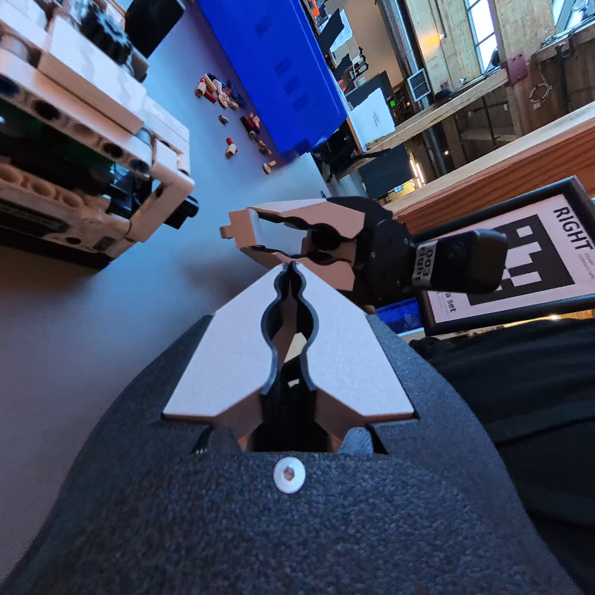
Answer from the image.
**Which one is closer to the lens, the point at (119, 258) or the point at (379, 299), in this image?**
Should be the point at (119, 258).

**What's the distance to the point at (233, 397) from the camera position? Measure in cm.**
It's 6.8 cm away.

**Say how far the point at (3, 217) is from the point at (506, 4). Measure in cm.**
I'd say 587.9 cm.

